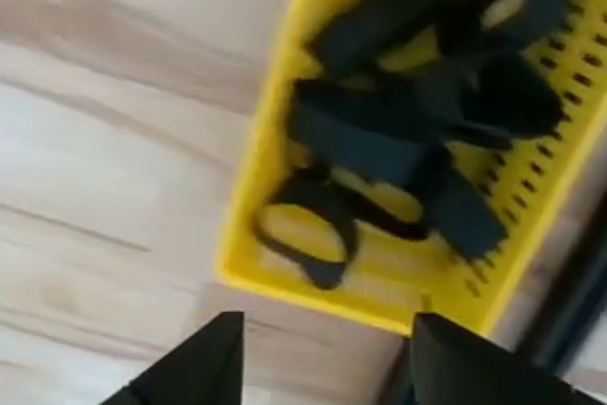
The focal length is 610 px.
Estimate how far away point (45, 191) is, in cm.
29.2
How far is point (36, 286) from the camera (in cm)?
31.6
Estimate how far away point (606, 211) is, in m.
0.268
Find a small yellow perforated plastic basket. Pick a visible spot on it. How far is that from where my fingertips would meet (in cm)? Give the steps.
Where the fingertips would meet: at (329, 335), depth ≈ 10.9 cm
Small yellow perforated plastic basket: at (570, 99), depth ≈ 21.9 cm
Forward = object depth - fingertip depth = 21.9 - 10.9 = 11.0 cm
Right of the fingertips ≈ 9.8 cm
Down from the fingertips ≈ -6.6 cm
Total distance = √(forward² + right² + down²) = √(11.0² + 9.8² + (-6.6)²) = 16.1 cm
